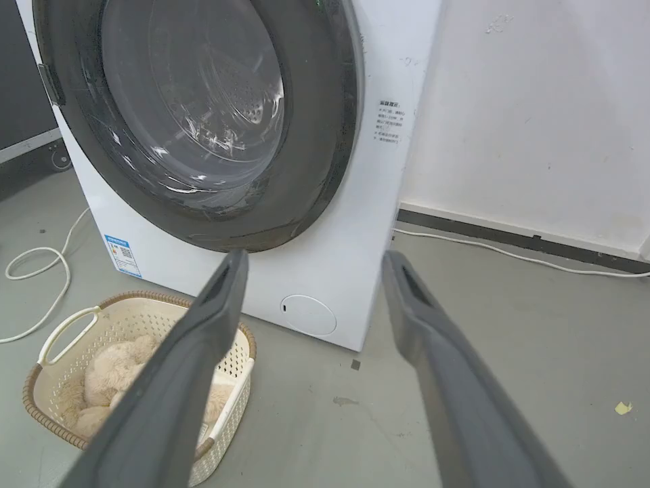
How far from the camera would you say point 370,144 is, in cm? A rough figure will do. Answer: The camera is 41 cm from point 370,144.
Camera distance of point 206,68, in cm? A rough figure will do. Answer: The depth is 45 cm.
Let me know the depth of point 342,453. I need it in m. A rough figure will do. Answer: Roughly 0.54 m.
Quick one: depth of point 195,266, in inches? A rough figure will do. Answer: That's 26 in.
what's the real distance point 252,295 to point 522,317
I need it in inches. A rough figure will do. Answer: Around 25 in.
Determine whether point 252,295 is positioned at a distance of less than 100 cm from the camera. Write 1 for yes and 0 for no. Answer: 1
